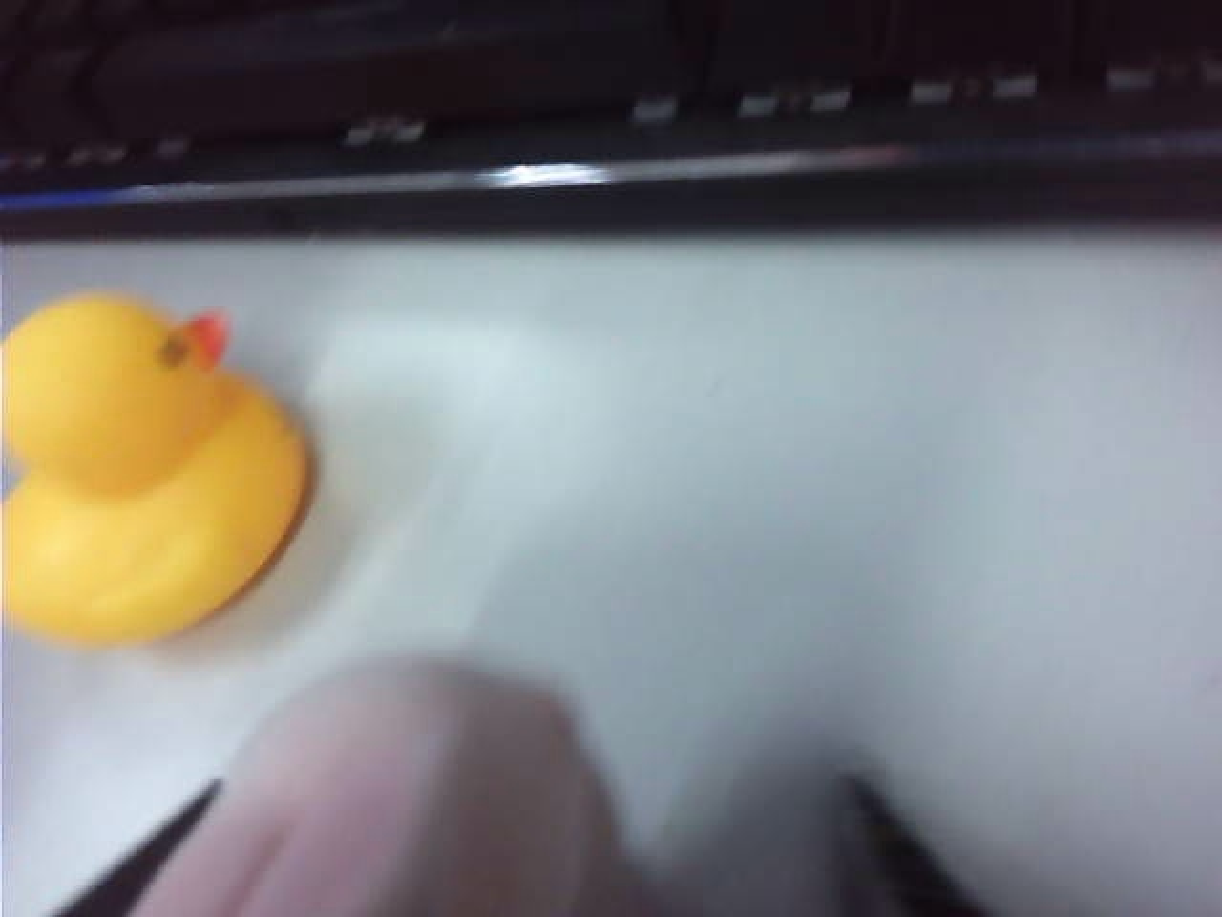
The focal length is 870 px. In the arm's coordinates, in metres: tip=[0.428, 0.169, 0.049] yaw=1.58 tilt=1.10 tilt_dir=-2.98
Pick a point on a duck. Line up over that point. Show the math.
Duck: at (134, 480)
Spot straight below the gripper: (588, 816)
Gap right in the image: about -0.064 m
Gap up in the image: about 0.043 m
Image right, in the arm's axes = (cos(yaw), sin(yaw)) = (cos(1.58), sin(1.58)) = (-0.009, 1.000)
Image up, in the arm's axes = (-sin(yaw), cos(yaw)) = (-1.000, -0.009)
Move = gap right * image right + gap up * image up = -0.064 * (-0.009, 1.000) + 0.043 * (-1.000, -0.009) = (-0.042, -0.064) m
New position = tip + move = (0.428, 0.169) + (-0.042, -0.064) = (0.386, 0.105) m
Length of the move = sqrt((-0.042)^2 + (-0.064)^2) = 0.077 m
Lined up before the move (within 0.02 m)? 0.077 >= 0.02, so no
